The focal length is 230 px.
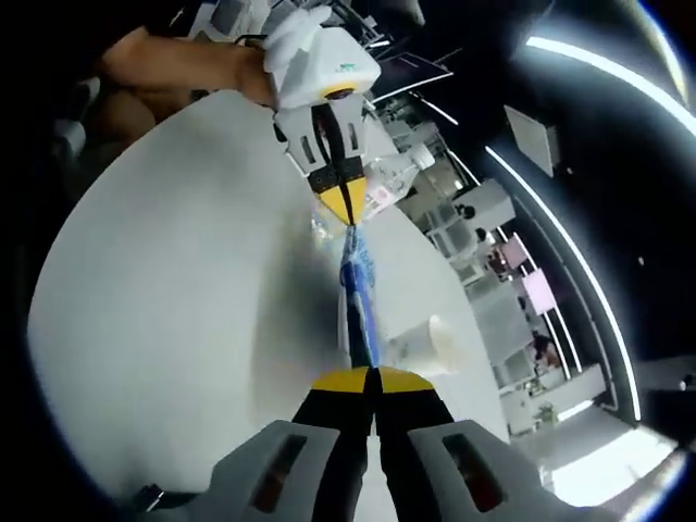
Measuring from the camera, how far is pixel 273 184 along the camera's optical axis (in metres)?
0.272

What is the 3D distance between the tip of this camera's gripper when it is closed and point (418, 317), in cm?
32.7

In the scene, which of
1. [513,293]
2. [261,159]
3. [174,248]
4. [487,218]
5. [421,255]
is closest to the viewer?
[174,248]

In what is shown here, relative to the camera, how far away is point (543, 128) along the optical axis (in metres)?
1.904

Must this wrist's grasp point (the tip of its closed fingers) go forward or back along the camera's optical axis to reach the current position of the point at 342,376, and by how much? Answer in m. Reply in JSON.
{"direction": "back", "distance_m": 0.031}

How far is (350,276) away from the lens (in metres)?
0.195

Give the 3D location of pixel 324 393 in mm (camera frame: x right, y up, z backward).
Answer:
(-18, -51, -80)

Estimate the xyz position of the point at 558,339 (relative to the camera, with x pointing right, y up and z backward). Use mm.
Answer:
(4329, -1736, -3837)

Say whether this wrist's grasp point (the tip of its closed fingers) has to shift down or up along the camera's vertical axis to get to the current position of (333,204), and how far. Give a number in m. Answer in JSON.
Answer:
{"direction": "up", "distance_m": 0.111}

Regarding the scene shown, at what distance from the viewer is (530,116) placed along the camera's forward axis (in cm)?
204.3

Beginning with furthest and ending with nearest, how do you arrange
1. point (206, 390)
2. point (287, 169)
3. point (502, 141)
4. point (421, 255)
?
point (502, 141) → point (421, 255) → point (287, 169) → point (206, 390)

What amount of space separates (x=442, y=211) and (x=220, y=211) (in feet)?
11.848

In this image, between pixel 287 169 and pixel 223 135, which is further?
pixel 287 169

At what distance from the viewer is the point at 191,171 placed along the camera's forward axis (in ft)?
0.549

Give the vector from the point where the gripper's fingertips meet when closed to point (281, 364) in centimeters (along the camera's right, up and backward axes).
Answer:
(-8.6, -2.7, -4.1)

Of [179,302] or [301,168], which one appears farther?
[301,168]

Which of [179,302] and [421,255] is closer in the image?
[179,302]

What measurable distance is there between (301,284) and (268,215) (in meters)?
0.088

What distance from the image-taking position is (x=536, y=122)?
196.6 cm

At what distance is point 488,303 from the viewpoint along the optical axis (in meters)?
1.286

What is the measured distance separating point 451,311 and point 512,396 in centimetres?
263.7

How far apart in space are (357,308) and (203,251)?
13.7 cm

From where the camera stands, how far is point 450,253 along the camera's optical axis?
2932 mm

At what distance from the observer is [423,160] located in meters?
0.242

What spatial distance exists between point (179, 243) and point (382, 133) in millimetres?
1995

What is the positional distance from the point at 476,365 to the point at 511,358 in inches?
76.55

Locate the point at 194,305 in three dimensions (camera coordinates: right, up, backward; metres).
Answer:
(-0.129, -0.029, -0.130)
